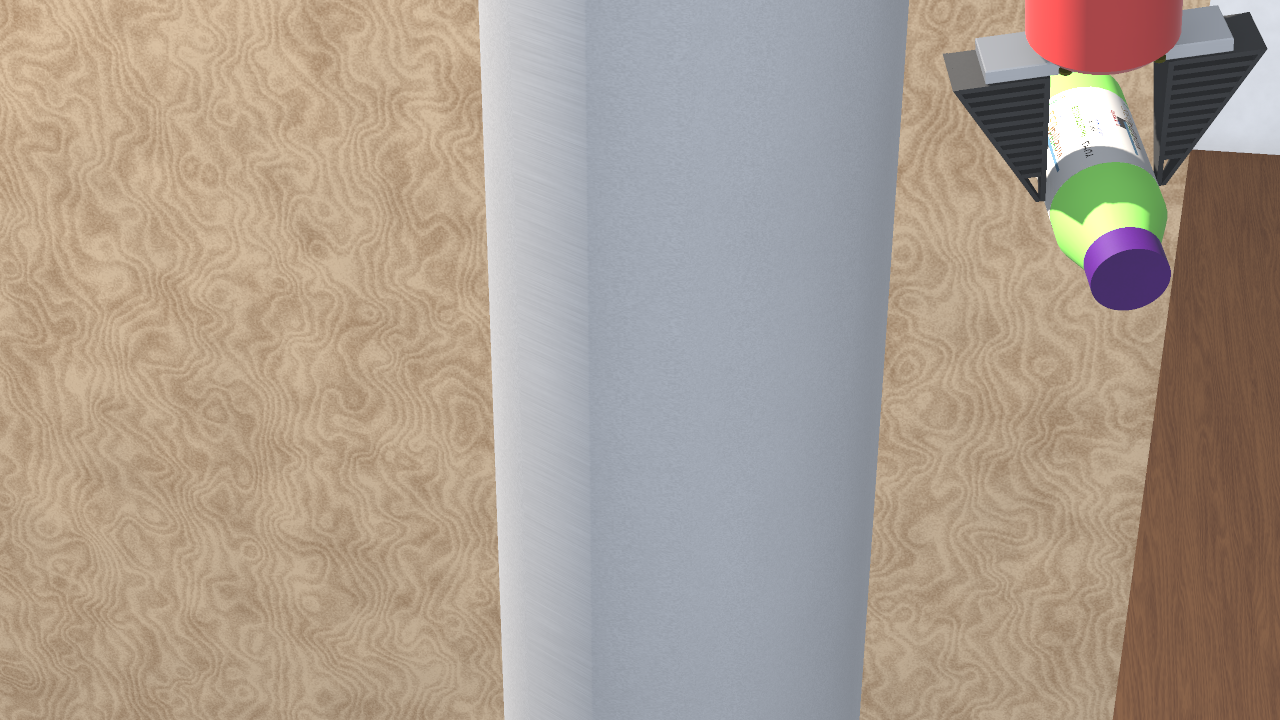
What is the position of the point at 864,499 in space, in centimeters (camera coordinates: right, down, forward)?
(4.2, 2.6, 38.9)

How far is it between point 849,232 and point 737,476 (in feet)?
0.16

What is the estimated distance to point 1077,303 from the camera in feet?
3.12

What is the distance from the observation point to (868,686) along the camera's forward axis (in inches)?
43.04

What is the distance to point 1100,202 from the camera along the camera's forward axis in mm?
778

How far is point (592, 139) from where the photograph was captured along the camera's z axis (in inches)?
13.17

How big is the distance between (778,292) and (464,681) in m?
0.83

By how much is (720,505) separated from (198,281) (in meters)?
0.72

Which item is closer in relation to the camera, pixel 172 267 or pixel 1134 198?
pixel 1134 198

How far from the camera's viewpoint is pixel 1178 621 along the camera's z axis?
251.4 cm

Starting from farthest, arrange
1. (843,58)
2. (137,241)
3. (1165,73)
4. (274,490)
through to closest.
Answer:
(274,490) > (137,241) > (1165,73) > (843,58)

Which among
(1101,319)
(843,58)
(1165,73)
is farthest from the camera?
(1101,319)

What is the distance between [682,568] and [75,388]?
78.5cm

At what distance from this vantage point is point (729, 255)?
13.44 inches

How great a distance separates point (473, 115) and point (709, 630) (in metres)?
0.61

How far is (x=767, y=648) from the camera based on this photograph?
1.254 ft

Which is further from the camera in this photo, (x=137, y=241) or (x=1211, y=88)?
(x=137, y=241)

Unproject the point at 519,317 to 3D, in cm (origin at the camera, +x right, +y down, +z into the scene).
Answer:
(-2.1, -0.7, 36.3)

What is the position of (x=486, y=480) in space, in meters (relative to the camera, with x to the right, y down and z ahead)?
(-0.080, 0.063, 1.071)

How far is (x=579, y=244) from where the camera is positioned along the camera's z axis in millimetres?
345

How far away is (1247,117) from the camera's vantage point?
11.732 ft

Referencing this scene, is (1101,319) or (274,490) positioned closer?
(1101,319)

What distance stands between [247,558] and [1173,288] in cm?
233.5
